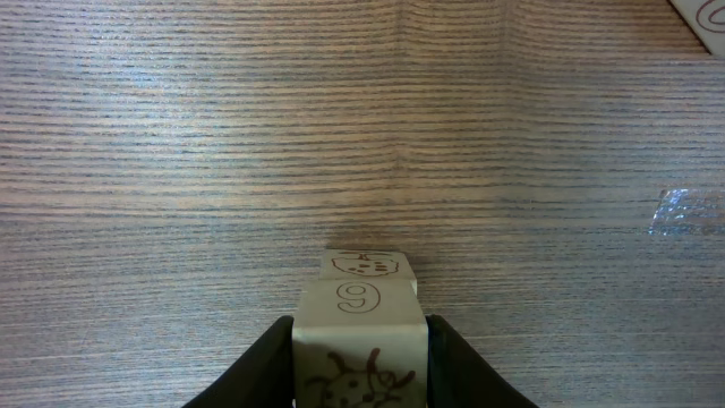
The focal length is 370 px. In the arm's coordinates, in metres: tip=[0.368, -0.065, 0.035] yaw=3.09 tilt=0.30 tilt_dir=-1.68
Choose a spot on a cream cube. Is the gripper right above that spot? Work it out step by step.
Cream cube: at (360, 339)
Spot straight below the gripper: (359, 335)
Offset right in the image ~ 0.000 m
Offset up in the image ~ 0.007 m
Image right, in the arm's axes = (cos(yaw), sin(yaw)) = (cos(3.09), sin(3.09)) = (-0.999, 0.052)
Image up, in the arm's axes = (-sin(yaw), cos(yaw)) = (-0.052, -0.999)
Move = offset right * image right + offset up * image up = 0.000 * (-0.999, 0.052) + 0.007 * (-0.052, -0.999) = (0.000, -0.007) m
Target = tip + move = (0.368, -0.065) + (0.000, -0.007) = (0.368, -0.072) m
Distance to move = sqrt(0.000**2 + (-0.007)**2) = 0.007 m
Lined up (within 0.02 m)? 0.007 < 0.02, so yes
